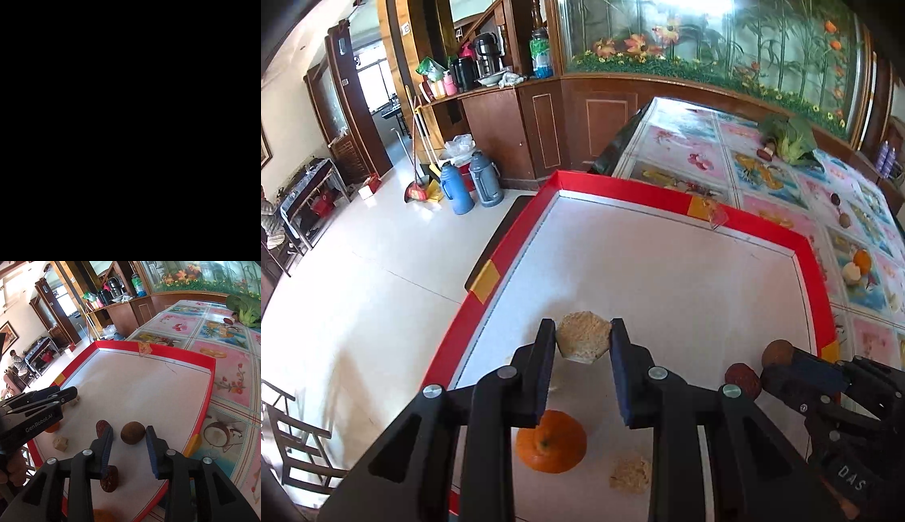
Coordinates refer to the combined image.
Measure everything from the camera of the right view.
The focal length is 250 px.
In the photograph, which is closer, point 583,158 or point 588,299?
point 588,299

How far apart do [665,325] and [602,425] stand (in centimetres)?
7.2

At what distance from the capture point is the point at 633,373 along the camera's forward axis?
3.12 inches

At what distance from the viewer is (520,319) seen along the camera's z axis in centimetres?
15.3

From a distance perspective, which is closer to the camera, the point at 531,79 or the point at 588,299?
the point at 588,299

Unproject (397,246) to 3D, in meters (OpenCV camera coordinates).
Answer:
(-1.238, -0.123, 1.345)

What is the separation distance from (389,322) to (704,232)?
1403 millimetres

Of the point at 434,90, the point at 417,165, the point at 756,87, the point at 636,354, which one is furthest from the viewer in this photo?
the point at 417,165

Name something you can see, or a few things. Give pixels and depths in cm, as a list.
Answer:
- pale crumbly chunk (584,337): 10.9 cm
- white tray (663,257): 18.1 cm

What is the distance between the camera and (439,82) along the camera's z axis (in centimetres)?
104.7

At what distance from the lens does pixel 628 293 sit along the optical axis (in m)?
0.162

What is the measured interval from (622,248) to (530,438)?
144 mm

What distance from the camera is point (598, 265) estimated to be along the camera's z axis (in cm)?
17.7

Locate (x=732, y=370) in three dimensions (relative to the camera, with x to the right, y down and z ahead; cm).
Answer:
(8.7, 6.0, 11.3)

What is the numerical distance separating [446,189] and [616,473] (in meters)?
1.568

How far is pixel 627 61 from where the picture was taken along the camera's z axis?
905 millimetres

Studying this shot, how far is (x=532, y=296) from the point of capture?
0.163 meters

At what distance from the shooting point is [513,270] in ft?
0.574
